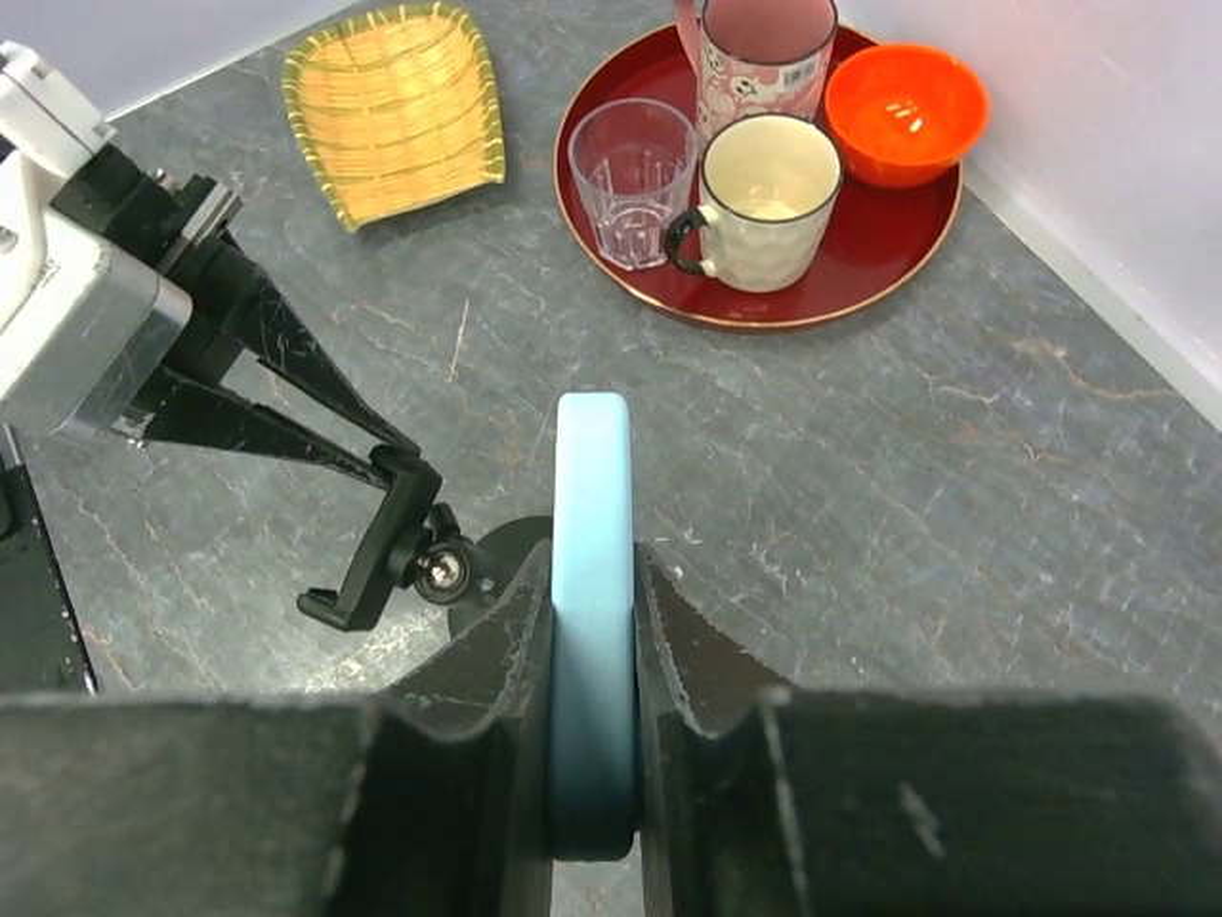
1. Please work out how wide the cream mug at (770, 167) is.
about 0.090 meters
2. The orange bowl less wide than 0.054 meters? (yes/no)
no
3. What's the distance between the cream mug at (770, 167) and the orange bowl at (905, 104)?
about 0.140 meters
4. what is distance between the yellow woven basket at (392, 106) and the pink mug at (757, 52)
about 0.318 meters
